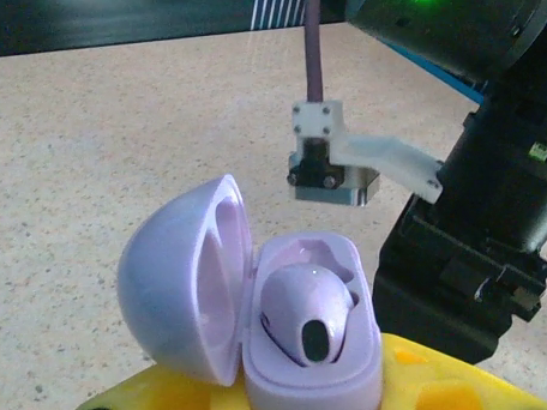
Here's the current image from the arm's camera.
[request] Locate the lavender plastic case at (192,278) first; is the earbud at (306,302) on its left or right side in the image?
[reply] Right
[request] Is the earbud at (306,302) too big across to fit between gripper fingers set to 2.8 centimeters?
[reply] Nope
